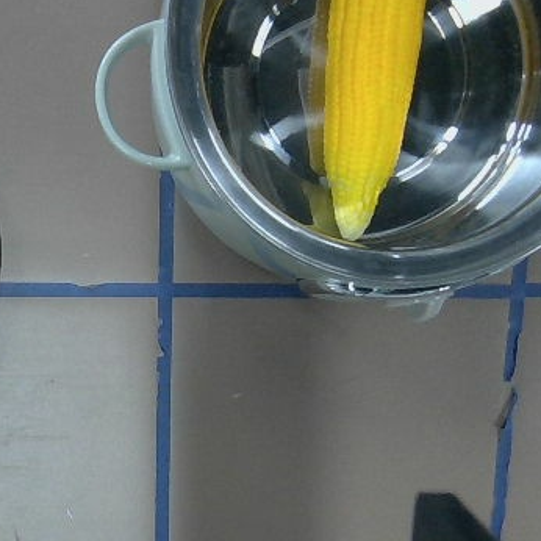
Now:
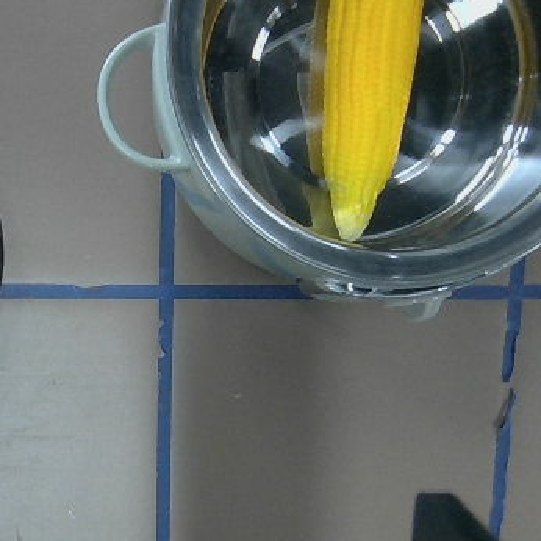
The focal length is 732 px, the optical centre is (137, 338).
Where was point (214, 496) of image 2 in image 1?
[214, 496]
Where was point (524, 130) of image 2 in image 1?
[527, 128]
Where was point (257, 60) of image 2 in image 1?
[257, 56]
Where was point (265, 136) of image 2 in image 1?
[265, 134]
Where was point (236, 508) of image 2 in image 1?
[236, 509]
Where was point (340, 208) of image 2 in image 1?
[341, 207]
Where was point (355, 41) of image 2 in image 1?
[357, 37]
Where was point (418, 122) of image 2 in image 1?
[420, 120]
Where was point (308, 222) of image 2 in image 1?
[309, 221]
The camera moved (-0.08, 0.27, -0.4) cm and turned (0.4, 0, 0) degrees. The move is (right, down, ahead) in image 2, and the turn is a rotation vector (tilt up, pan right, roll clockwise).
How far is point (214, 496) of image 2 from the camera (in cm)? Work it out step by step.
In image 1: (214, 496)
Lens distortion: small
With the camera's turn undone = (214, 496) rotated by (-0.4, 0, 0) degrees = (214, 501)
Disparity in y = 501 - 496 = 5 px, too small to triangulate
Depth ≈ 49.9 cm
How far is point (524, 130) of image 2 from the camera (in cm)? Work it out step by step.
In image 1: (527, 128)
Lens distortion: small
With the camera's turn undone = (527, 128) rotated by (-0.4, 0, 0) degrees = (526, 134)
Disparity in y = 134 - 130 = 4 px, too small to triangulate
Depth ≈ 40.4 cm
